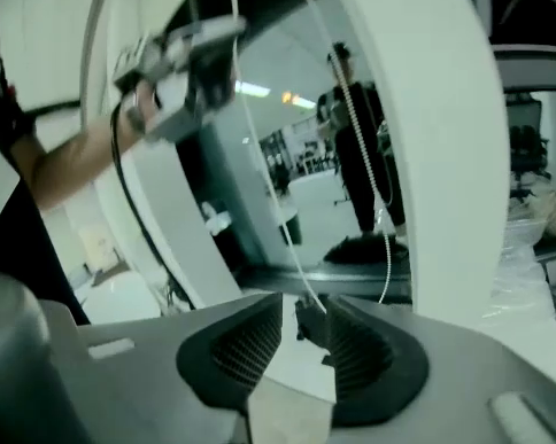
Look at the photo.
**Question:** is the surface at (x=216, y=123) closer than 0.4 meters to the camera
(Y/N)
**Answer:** N.

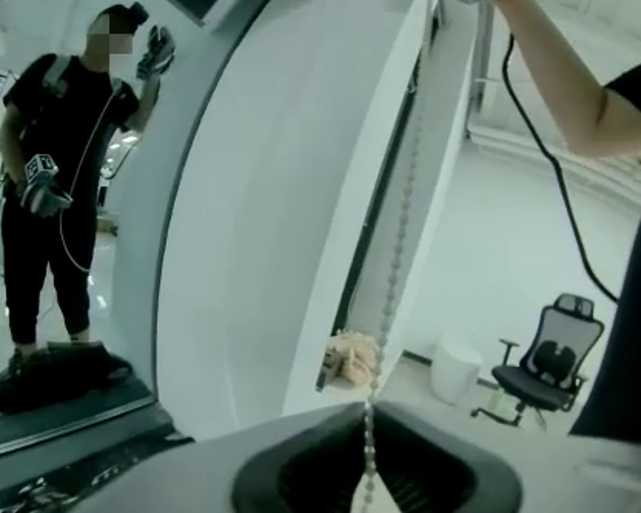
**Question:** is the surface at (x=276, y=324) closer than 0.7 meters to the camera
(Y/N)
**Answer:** Y.

